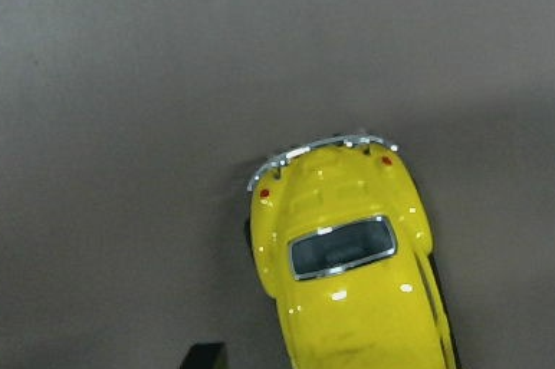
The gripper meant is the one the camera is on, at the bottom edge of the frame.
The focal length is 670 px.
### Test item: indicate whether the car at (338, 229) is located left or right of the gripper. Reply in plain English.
Should be left.

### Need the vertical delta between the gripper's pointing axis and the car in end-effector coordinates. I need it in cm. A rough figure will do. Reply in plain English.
Roughly 3 centimetres up.

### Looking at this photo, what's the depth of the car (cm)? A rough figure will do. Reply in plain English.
The camera is 16 centimetres from the car.

